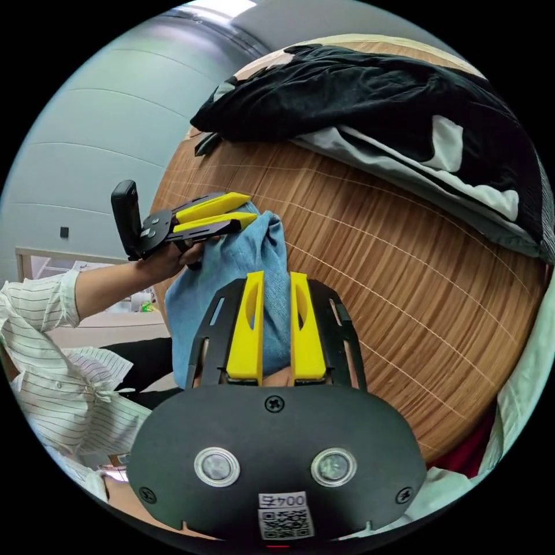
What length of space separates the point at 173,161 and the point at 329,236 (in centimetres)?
116.9

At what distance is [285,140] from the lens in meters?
0.259

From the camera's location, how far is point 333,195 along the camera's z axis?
210 mm

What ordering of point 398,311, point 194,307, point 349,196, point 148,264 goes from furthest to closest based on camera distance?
1. point 194,307
2. point 148,264
3. point 349,196
4. point 398,311

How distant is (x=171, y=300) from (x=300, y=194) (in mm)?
380

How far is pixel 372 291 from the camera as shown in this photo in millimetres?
177

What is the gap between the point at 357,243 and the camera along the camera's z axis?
0.624ft

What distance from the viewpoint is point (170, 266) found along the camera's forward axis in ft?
0.881

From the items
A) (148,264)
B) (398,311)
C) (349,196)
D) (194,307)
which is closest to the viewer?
(398,311)

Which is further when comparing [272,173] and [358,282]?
[272,173]

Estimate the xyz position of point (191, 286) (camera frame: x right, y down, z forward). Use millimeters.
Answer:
(-194, 13, 326)

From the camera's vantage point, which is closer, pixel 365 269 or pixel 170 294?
pixel 365 269

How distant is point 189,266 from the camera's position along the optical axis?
0.314 m

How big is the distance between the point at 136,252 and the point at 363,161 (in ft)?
1.192

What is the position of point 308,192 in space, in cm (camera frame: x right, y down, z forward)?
(4.8, -14.0, 23.2)

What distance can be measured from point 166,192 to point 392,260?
1.075 metres

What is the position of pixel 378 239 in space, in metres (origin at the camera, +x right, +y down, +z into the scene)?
(0.125, -0.051, 0.175)

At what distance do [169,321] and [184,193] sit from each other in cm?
50.2

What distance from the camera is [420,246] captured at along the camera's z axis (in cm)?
14.4

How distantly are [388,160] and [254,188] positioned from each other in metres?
0.254

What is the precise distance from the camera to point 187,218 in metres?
0.241

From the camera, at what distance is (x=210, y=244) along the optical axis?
0.297m
